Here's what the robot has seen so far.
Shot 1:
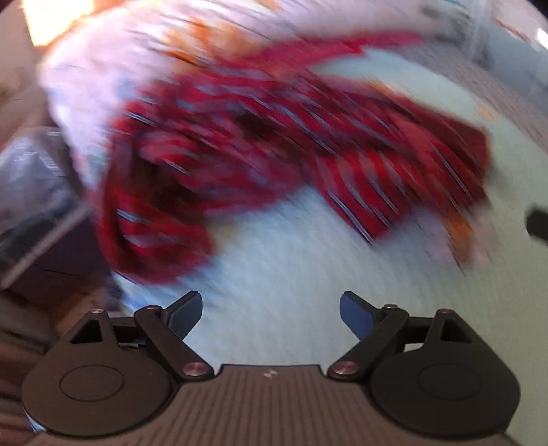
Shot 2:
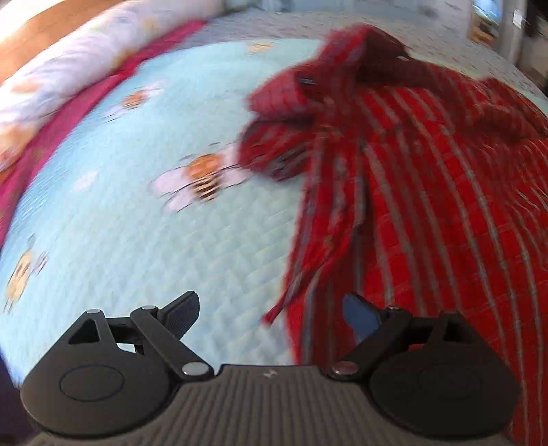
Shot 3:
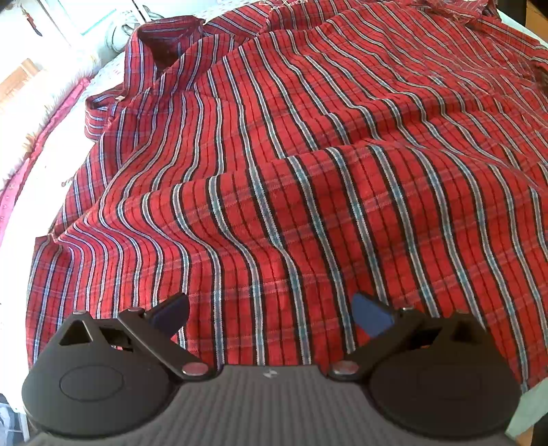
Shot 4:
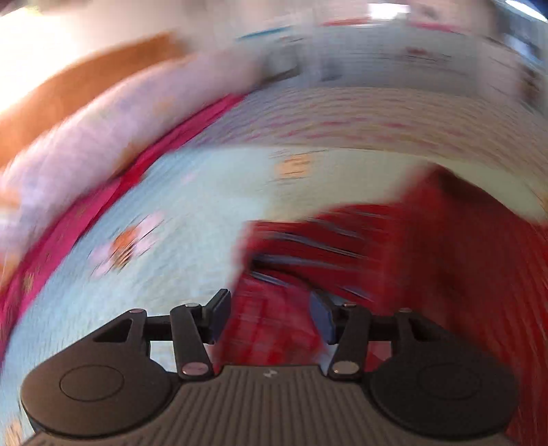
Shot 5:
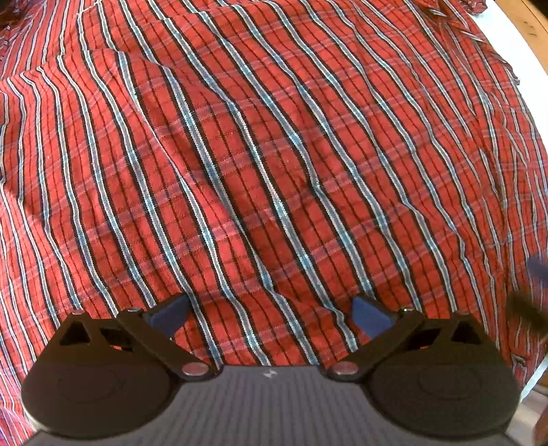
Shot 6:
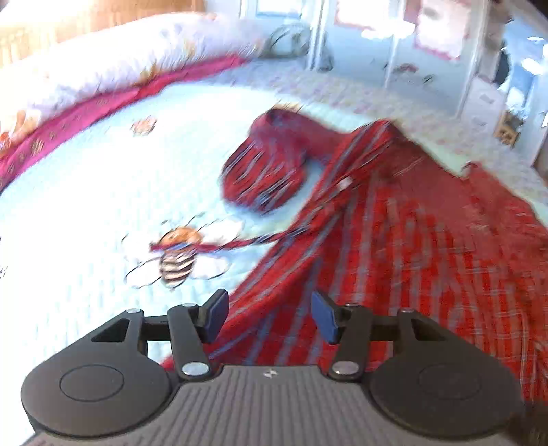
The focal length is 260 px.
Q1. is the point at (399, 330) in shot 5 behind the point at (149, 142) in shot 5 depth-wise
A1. nope

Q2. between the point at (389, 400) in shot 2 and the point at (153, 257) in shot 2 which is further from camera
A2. the point at (153, 257) in shot 2

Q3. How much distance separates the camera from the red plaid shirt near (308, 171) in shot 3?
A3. approx. 13.2 centimeters

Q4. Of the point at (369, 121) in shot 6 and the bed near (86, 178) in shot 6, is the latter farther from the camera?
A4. nope

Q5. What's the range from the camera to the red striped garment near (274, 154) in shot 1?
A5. approx. 30.4 centimeters

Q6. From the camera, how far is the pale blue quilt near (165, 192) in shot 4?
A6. approx. 54.5 centimeters

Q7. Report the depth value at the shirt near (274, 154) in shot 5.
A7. approx. 14.3 centimeters

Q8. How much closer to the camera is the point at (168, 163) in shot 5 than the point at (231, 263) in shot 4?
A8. 20.6 centimeters

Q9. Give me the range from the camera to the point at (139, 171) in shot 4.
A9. approx. 65.9 centimeters

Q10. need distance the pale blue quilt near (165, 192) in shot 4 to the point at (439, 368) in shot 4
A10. approx. 58.6 centimeters

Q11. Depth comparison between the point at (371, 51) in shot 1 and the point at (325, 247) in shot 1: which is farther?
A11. the point at (371, 51) in shot 1

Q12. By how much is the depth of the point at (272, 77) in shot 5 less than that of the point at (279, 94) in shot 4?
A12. 86.2 centimeters

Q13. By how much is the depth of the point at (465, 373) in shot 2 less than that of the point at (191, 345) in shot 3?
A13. 9.3 centimeters

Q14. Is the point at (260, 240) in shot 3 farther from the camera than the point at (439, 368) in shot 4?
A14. yep

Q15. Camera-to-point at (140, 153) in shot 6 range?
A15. approx. 40.3 centimeters

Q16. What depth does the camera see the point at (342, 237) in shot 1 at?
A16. approx. 27.0 centimeters

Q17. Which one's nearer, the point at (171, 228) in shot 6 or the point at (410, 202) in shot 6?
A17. the point at (171, 228) in shot 6

